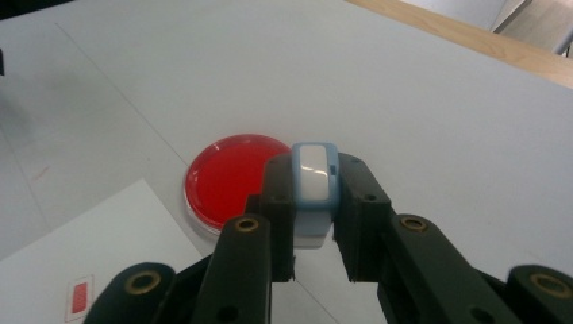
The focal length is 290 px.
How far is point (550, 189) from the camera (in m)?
0.199
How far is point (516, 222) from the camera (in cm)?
18.4
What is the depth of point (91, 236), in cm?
18.2
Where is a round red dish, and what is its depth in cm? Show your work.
Location: (223, 178)
Endpoints: (194, 213), (262, 136)
Size in the image = sqrt((262 - 194)^2 + (213 - 136)^2) = 103 px
Actual size: about 7.1 cm
Depth = focal length * actual size / size in the image = 290 * 7.1 / 103 = 20.0 cm
